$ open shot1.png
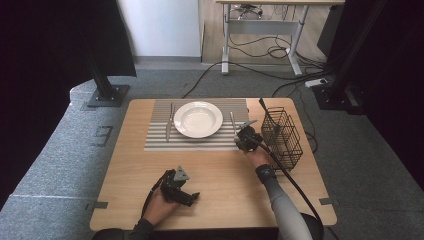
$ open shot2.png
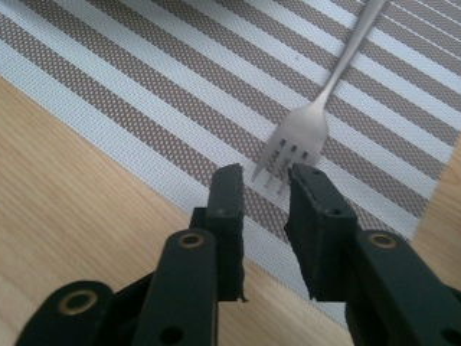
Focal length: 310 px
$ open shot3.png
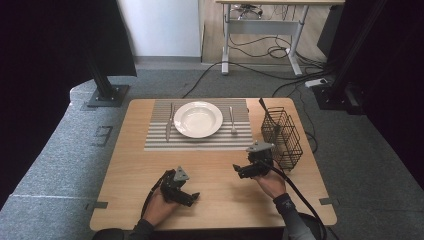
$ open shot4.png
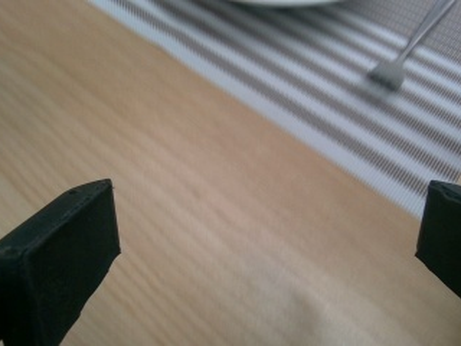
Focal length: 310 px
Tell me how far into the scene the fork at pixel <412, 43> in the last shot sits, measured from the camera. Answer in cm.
approximately 26 centimeters

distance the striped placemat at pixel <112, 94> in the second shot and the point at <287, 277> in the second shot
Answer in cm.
approximately 12 centimeters

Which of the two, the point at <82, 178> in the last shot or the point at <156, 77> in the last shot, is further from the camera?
the point at <156, 77> in the last shot

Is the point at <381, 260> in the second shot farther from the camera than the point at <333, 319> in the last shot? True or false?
false

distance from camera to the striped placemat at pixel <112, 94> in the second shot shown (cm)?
approximately 15 centimeters

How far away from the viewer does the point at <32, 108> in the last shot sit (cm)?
approximately 21 centimeters

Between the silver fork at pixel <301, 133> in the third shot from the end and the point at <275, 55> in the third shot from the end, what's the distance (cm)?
approximately 5 centimeters

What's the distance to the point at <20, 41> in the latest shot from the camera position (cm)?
approximately 25 centimeters

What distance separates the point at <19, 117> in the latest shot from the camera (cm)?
approximately 21 centimeters

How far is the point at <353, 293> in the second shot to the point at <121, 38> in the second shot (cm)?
approximately 16 centimeters

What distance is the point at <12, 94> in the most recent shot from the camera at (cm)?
approximately 22 centimeters

